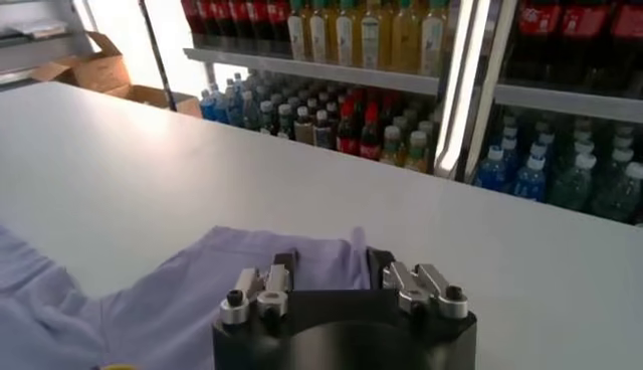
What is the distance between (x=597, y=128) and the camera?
26.26 inches

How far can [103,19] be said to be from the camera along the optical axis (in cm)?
234.5

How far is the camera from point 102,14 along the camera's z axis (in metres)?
2.332

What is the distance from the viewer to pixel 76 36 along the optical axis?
236.8 cm
